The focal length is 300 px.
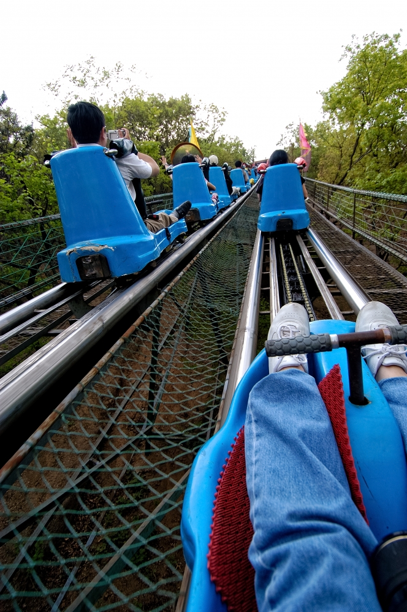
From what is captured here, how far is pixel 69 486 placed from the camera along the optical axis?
3.40ft

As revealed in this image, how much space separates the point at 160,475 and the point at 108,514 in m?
0.37

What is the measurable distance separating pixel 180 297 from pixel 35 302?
882 mm

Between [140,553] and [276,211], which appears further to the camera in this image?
[276,211]

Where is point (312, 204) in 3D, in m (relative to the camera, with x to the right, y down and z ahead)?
(3.43, -3.19, 9.36)

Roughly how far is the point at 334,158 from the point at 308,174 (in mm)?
8363

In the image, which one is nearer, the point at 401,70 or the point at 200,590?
the point at 200,590

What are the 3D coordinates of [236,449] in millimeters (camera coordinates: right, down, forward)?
(78, 340, 703)

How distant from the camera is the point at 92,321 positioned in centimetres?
147

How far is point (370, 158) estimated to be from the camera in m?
11.7

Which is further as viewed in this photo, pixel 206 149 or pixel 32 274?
pixel 206 149

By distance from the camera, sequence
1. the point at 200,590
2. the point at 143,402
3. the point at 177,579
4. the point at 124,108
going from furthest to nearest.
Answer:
the point at 124,108
the point at 143,402
the point at 177,579
the point at 200,590

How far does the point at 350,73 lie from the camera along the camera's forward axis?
10.6 m

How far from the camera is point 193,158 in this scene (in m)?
5.09

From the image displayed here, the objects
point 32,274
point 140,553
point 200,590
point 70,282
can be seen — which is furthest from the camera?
point 32,274

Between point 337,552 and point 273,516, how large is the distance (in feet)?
0.32

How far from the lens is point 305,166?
12.9 feet

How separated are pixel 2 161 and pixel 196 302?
3434 millimetres

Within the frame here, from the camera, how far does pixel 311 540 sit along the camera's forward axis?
0.44 meters

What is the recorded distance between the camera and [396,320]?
1146 mm

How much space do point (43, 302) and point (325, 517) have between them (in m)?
1.86

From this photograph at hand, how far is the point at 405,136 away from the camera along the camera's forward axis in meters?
8.61

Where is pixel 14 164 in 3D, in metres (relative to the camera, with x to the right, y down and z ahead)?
(-2.40, -1.79, 3.76)
